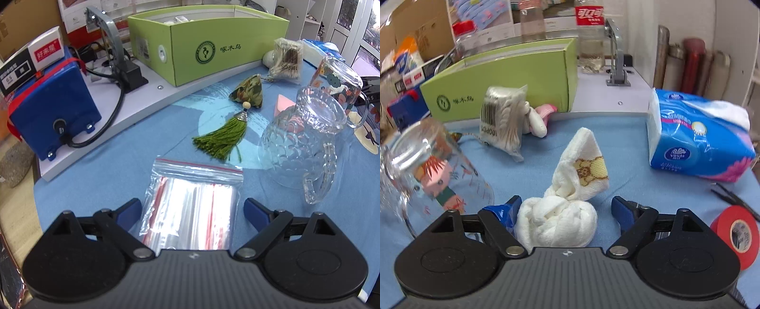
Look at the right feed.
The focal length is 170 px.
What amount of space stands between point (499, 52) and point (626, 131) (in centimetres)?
32.5

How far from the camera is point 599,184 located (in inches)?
5.11

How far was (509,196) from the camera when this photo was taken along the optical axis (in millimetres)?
176

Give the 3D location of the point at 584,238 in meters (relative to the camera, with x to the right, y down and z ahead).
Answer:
(0.011, 0.054, 0.107)

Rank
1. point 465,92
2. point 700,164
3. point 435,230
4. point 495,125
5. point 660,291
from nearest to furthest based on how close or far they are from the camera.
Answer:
1. point 660,291
2. point 435,230
3. point 700,164
4. point 495,125
5. point 465,92

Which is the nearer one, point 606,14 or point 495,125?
point 495,125

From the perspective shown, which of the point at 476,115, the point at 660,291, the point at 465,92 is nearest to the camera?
the point at 660,291

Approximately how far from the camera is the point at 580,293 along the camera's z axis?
38 mm

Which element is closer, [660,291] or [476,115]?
[660,291]

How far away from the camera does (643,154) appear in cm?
20.2

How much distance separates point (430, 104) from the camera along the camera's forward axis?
25.7 cm

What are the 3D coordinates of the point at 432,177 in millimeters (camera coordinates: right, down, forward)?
(-94, 15, 96)

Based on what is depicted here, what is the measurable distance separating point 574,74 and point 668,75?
0.367 meters

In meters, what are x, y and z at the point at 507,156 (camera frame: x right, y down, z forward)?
(-0.079, 0.000, 0.221)

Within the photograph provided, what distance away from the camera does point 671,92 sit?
19.4cm

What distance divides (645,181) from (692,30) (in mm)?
566

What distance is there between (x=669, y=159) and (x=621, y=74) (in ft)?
0.697

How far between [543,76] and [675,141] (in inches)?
6.89

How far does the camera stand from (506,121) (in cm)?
18.7

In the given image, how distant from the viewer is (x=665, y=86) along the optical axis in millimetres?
484

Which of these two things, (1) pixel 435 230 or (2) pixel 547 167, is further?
(2) pixel 547 167

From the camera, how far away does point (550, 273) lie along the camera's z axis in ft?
0.150

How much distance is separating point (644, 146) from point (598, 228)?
0.124 meters
